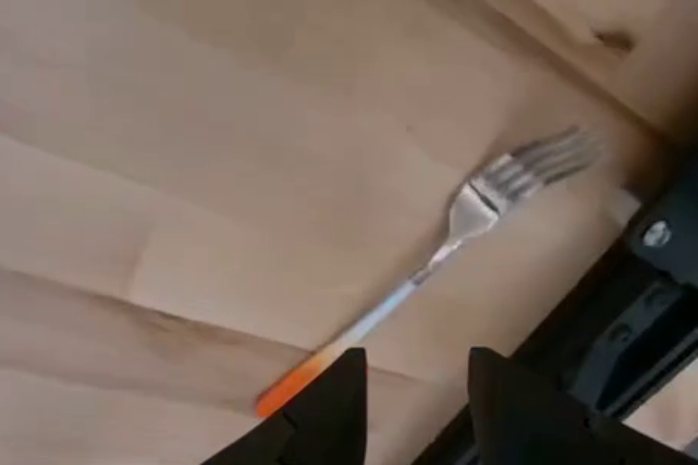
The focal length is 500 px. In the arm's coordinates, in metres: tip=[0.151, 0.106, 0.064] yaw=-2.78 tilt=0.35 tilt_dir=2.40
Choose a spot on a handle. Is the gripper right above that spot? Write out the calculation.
Handle: pixel (355, 336)
Going straight down, the gripper lands at: (372, 198)
Error right in the picture ≈ -0.008 m
Error up in the picture ≈ -0.062 m
Picture right, in the arm's axes = (cos(yaw), sin(yaw)) = (cos(-2.78), sin(-2.78)) = (-0.935, -0.354)
Picture up, in the arm's axes = (-sin(yaw), cos(yaw)) = (0.354, -0.935)
Move = error right × picture right + error up × picture up = -0.008 × (-0.935, -0.354) + (-0.062) × (0.354, -0.935) = (-0.014, 0.061) m
Goal = tip + move = (0.151, 0.106) + (-0.014, 0.061) = (0.137, 0.167) m
Length of the move = √((-0.014)² + 0.061²) = 0.063 m
Lined up (within 0.02 m)? 0.063 ≥ 0.02, so no
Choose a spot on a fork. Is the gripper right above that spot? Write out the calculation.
Fork: pixel (555, 158)
Going straight down, the gripper lands at: (372, 198)
Error right in the picture ≈ 0.062 m
Error up in the picture ≈ 0.009 m
Picture right, in the arm's axes = (cos(yaw), sin(yaw)) = (cos(-2.78), sin(-2.78)) = (-0.935, -0.354)
Picture up, in the arm's axes = (-sin(yaw), cos(yaw)) = (0.354, -0.935)
Move = error right × picture right + error up × picture up = 0.062 × (-0.935, -0.354) + 0.009 × (0.354, -0.935) = (-0.055, -0.030) m
Goal = tip + move = (0.151, 0.106) + (-0.055, -0.030) = (0.096, 0.076) m
Length of the move = √((-0.055)² + (-0.030)²) = 0.063 m
Lined up (within 0.02 m)? 0.063 ≥ 0.02, so no
